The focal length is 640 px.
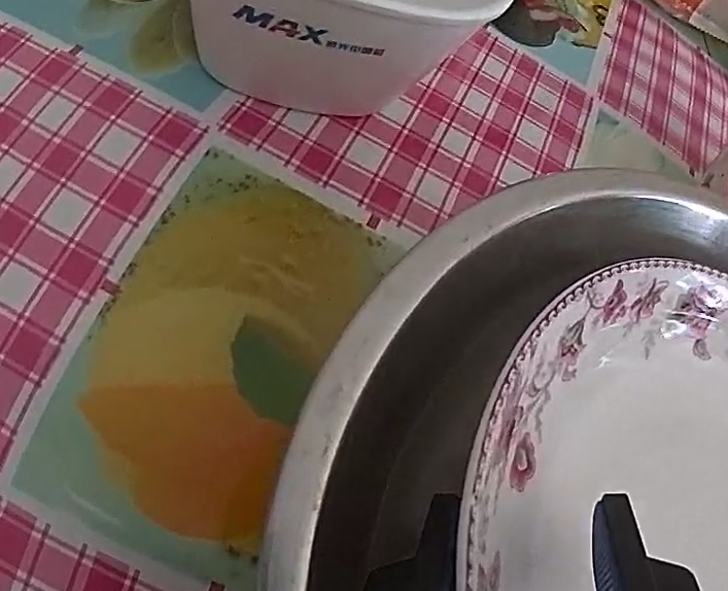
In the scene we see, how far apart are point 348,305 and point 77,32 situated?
0.457ft

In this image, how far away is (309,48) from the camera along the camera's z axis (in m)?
0.173

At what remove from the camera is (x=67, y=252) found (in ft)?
0.536

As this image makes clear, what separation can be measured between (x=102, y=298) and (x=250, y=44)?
0.082 metres

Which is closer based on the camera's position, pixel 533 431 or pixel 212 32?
pixel 533 431

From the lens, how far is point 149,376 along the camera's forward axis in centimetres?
15.7

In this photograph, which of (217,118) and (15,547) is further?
(217,118)

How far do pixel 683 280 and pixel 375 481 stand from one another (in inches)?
3.76

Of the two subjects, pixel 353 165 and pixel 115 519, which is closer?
pixel 115 519

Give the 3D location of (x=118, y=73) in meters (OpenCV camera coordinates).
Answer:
(-0.086, -0.074, 0.193)

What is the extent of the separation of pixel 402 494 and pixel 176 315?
0.088 meters

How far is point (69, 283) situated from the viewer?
0.525 ft

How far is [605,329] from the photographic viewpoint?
0.142 m

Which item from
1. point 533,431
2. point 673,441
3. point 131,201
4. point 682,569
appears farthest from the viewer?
point 131,201

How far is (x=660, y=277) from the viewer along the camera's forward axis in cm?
14.2

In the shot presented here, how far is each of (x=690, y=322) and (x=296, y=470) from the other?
115mm

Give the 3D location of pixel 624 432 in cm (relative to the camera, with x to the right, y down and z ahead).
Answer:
(6.4, 3.4, 14.6)

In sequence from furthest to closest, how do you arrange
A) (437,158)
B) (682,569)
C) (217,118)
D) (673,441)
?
(437,158) → (217,118) → (673,441) → (682,569)

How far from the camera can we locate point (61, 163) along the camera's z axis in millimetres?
173

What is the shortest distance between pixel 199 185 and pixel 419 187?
0.074 metres

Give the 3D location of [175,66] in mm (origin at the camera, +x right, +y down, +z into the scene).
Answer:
(-68, -78, 201)

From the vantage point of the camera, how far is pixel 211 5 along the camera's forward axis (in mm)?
168

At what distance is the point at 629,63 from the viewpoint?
295 millimetres
